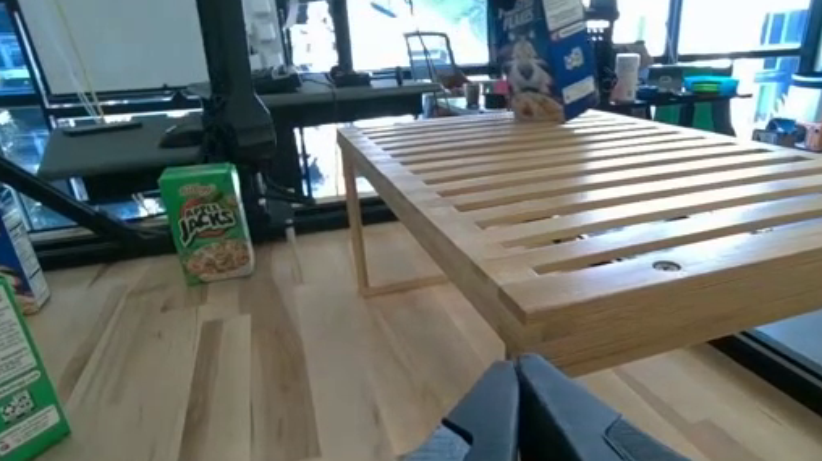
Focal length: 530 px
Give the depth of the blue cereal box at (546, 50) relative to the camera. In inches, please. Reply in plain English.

17.3 inches, roughly.

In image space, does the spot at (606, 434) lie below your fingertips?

Yep.

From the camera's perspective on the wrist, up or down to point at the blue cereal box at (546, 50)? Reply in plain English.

Up, as the camera sees it.

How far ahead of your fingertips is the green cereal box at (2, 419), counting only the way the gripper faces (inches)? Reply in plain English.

Close to 6.8 inches.

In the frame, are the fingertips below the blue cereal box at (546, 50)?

Yep.

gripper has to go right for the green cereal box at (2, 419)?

nope

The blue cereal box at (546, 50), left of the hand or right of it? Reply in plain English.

Looks like right.

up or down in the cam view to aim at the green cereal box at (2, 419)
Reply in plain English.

Nudge it down.

